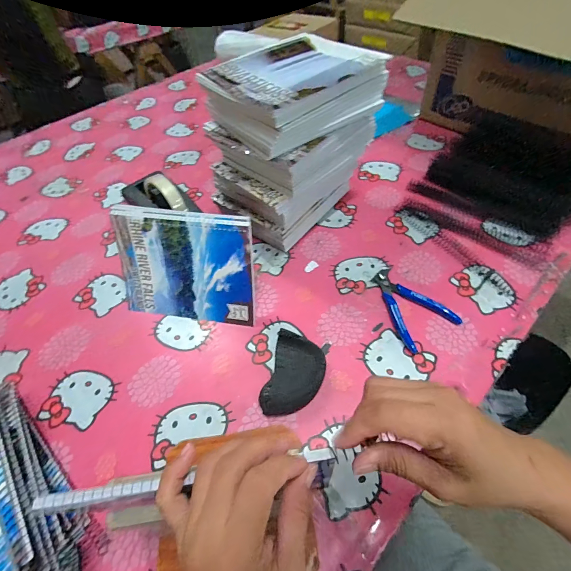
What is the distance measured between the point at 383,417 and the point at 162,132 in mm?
879

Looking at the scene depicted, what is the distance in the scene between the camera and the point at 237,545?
0.522 ft

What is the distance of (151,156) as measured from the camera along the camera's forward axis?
0.754m

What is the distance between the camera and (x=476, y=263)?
47.8 centimetres

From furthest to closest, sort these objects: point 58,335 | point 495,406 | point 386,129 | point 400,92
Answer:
point 495,406 > point 400,92 > point 386,129 > point 58,335

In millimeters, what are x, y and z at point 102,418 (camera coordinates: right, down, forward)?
(-223, 162, 384)

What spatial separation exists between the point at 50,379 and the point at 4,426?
0.365ft

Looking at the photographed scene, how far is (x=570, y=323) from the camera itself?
4.291ft

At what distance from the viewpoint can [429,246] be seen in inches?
20.00

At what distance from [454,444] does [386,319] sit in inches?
10.53

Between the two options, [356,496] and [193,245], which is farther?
[193,245]

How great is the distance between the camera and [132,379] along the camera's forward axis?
1.347 feet

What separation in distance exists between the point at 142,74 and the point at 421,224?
6.705ft

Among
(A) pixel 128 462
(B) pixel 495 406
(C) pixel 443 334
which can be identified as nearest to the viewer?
(A) pixel 128 462

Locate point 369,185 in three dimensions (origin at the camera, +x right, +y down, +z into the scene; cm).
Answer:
(16.5, -19.7, 61.8)

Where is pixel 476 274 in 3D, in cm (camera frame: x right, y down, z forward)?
(28.4, -1.6, 46.8)

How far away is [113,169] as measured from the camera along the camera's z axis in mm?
733

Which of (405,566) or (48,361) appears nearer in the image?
(405,566)

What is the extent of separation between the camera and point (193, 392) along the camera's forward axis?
0.397 m

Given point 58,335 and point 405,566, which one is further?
point 58,335

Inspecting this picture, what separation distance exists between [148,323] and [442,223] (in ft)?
1.640

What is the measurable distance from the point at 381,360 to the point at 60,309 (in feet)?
1.591

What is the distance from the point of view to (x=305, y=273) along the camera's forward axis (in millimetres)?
495
